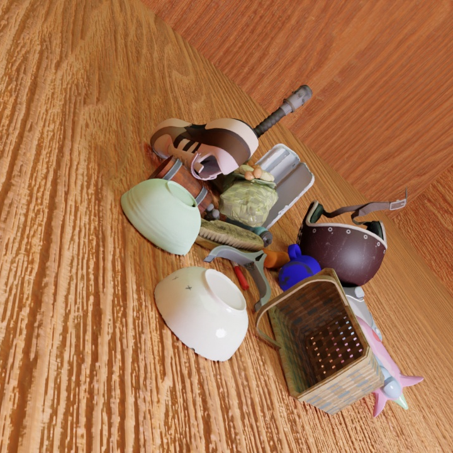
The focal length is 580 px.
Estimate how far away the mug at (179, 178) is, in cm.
112.7
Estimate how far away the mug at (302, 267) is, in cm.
127.1
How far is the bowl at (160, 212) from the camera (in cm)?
99.6
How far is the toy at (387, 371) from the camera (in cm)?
114.1
